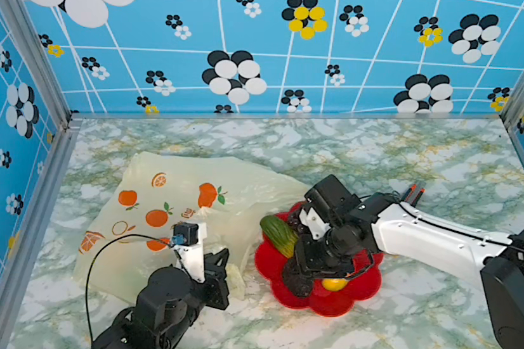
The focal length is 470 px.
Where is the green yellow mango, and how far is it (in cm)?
(277, 232), 92.4 cm
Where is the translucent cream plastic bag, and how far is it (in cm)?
(134, 201), 99.7 cm
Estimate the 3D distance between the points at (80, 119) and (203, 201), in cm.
48.7
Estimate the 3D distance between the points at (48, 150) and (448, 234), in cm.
101.8
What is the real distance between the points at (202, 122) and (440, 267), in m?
0.775
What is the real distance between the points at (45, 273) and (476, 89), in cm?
110.8
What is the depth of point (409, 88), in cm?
121.1
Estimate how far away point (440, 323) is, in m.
0.885
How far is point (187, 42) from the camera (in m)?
1.101
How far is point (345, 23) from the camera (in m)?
1.063
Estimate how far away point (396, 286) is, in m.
0.929
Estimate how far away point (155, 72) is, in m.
1.170
